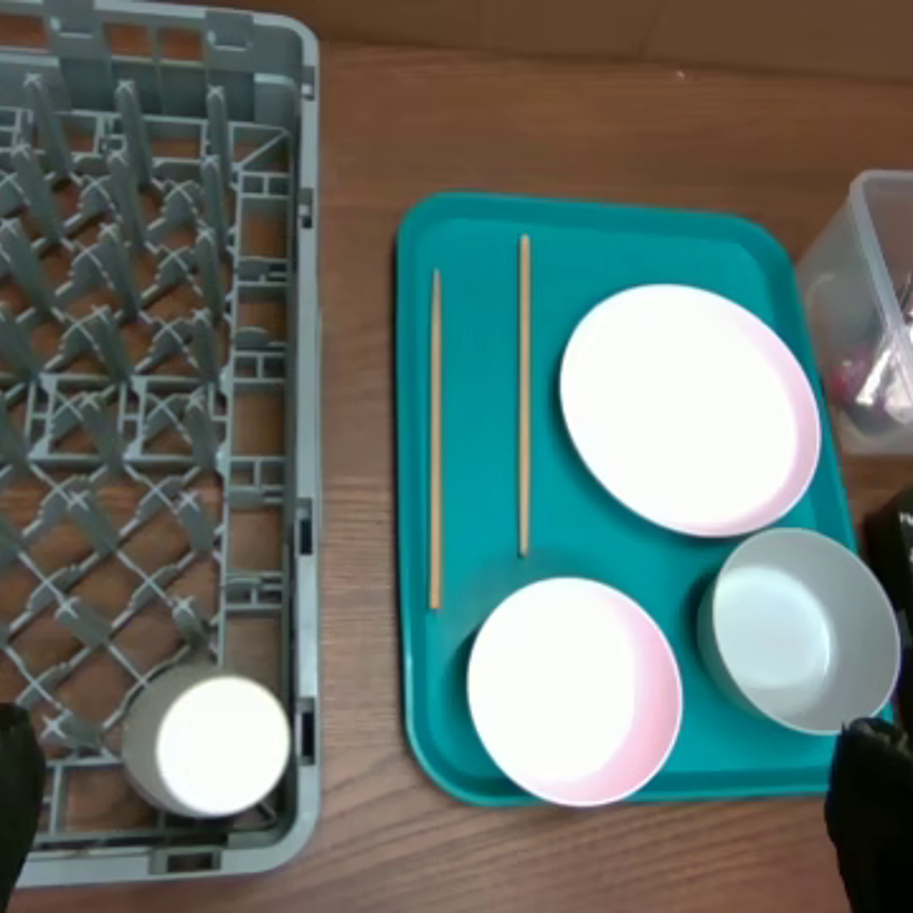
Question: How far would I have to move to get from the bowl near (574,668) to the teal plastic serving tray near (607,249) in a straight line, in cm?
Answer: 31.4 cm.

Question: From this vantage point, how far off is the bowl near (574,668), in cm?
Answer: 47.0 cm.

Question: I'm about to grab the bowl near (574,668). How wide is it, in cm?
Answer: 11.9 cm.

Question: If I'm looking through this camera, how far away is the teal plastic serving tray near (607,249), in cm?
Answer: 61.4 cm.

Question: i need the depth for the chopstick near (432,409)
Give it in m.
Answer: 0.536 m.

